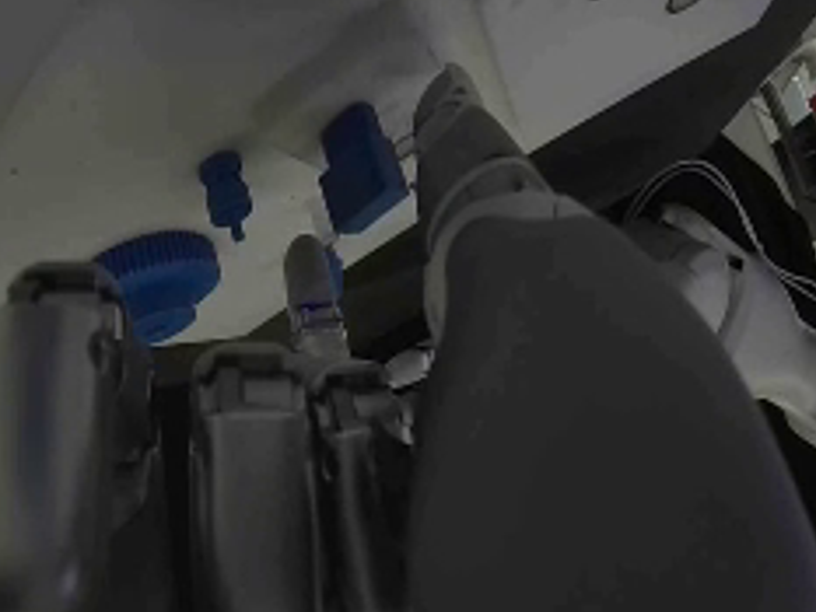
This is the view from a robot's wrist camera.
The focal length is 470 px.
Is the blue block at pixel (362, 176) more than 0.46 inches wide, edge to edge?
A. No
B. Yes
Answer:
B. Yes
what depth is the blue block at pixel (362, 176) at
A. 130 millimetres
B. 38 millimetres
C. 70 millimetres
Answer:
A. 130 millimetres
